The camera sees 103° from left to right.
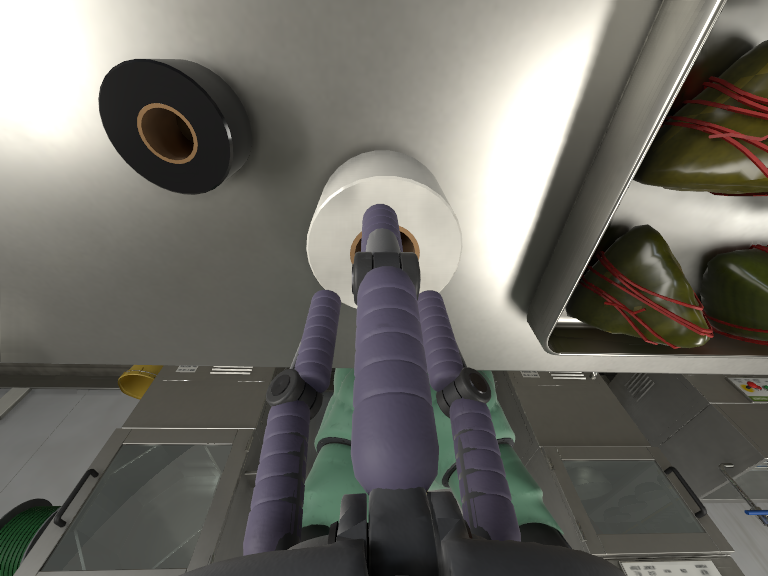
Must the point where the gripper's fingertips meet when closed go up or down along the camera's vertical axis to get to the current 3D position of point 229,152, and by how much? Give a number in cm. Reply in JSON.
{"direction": "up", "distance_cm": 6.6}

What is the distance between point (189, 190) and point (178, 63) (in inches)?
2.12

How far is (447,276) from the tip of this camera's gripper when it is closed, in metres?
0.052

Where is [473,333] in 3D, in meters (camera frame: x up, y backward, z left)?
(-0.039, -0.264, -0.077)

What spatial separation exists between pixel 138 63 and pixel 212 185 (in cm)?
5.1

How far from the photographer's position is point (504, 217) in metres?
0.201

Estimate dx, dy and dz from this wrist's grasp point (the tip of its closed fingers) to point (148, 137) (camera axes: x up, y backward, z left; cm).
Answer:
(7.2, -1.2, 10.7)

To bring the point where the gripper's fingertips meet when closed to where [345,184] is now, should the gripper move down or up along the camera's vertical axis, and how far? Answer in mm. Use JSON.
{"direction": "up", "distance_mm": 49}

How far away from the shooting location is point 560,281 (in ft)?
0.668

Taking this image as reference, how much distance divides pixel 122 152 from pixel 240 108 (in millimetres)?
58

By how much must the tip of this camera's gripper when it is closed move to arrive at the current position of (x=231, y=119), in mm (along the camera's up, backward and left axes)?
(81, -13, 69)

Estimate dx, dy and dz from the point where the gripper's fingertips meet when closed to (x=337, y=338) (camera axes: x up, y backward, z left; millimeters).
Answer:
(-41, -132, 38)

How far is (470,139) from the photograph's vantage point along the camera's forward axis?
172 millimetres

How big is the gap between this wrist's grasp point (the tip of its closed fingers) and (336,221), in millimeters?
42

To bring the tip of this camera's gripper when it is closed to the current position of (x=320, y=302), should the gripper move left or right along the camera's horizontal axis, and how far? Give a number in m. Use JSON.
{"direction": "left", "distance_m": 0.026}

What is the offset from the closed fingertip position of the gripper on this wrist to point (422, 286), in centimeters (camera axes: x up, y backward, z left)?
(0.3, -3.9, -2.3)

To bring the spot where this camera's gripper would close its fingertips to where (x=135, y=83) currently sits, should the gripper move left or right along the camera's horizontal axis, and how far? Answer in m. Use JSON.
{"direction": "left", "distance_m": 0.102}

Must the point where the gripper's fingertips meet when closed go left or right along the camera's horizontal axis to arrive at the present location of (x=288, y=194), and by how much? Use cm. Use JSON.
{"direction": "left", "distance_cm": 5.6}

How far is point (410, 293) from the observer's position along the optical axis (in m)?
0.068

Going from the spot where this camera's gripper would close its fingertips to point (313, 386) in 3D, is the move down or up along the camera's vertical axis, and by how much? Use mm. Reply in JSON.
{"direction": "down", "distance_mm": 34}
